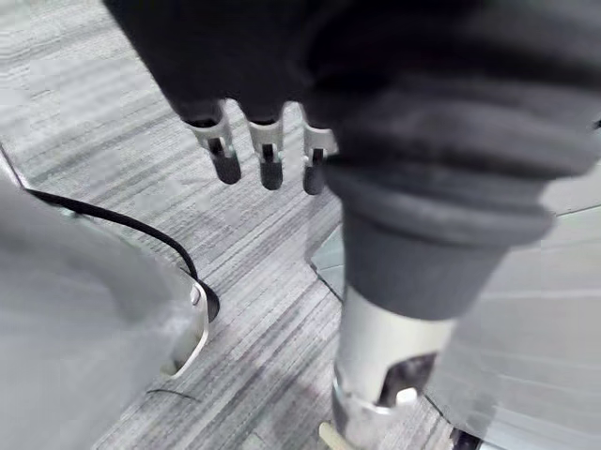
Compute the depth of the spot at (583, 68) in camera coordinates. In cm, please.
4.6
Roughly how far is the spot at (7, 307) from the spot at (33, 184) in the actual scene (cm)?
45.7
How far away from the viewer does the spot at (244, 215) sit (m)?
0.529
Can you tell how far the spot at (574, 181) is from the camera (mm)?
161
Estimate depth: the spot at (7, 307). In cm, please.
9.9
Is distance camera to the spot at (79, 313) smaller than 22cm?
Yes.
